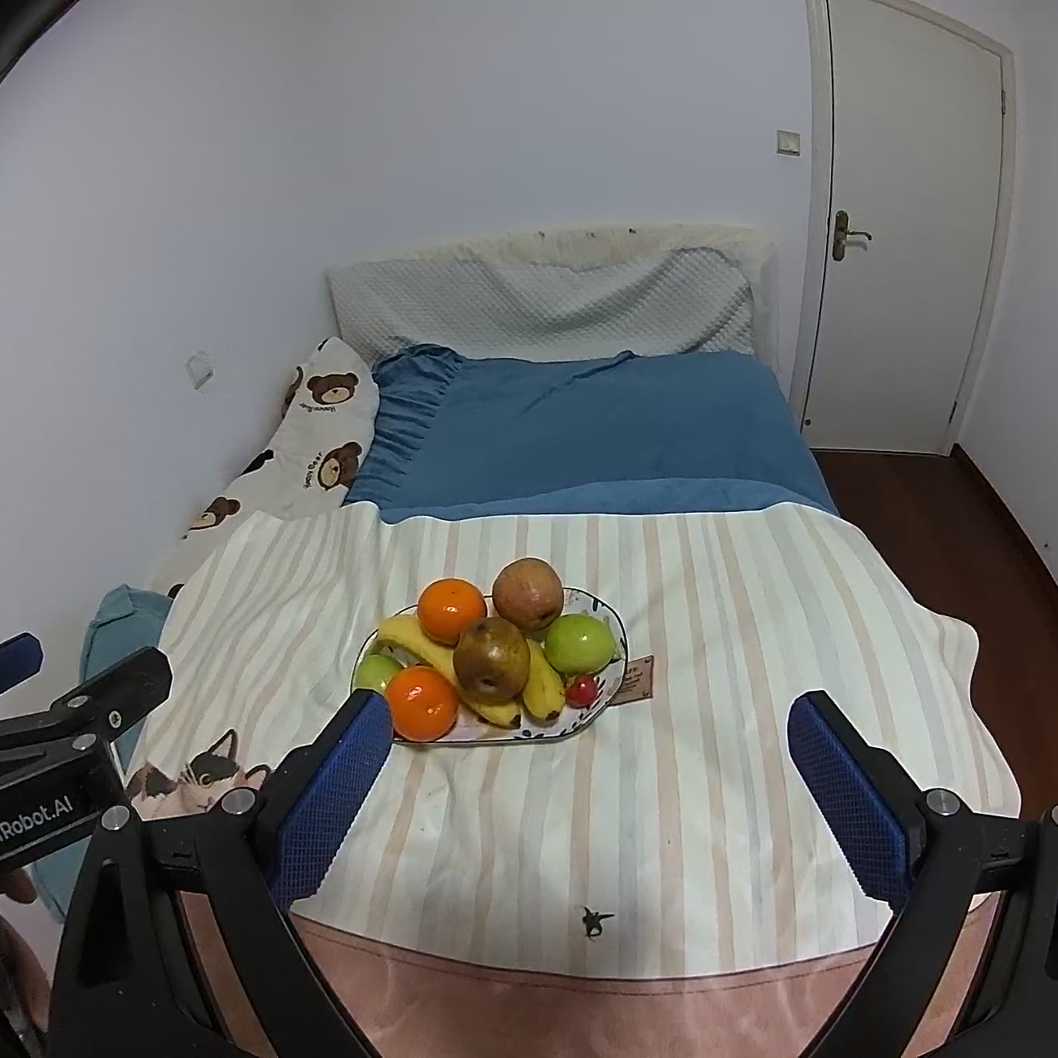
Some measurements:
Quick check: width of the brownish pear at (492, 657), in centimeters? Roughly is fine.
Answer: 6 cm or so.
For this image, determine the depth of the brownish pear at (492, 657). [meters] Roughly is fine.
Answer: Roughly 0.37 m from the viewpoint.
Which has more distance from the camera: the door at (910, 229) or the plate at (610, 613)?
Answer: It would be the door.
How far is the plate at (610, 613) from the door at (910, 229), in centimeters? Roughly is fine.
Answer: Somewhere around 187 cm.
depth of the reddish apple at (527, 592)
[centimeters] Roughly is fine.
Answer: The reddish apple at (527, 592) sits about 43 cm away.
